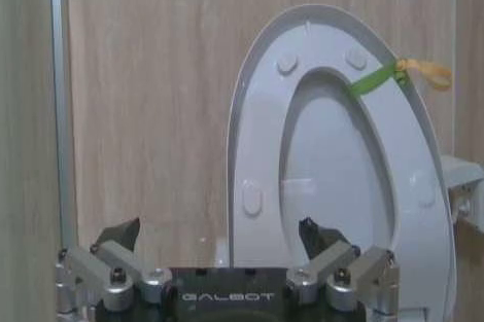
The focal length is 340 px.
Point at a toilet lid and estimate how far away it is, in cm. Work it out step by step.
Pixel: (333, 156)
Edge pixels: (228, 169), (440, 169)
Span in pixels = 440 - 228 = 212 px
Physical span ≈ 37.5 cm
Distance = focal length * physical span / span in pixels = 340 * 37.5 / 212 = 60.1 cm
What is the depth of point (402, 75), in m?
0.628
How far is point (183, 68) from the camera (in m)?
0.942
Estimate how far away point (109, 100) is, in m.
0.950
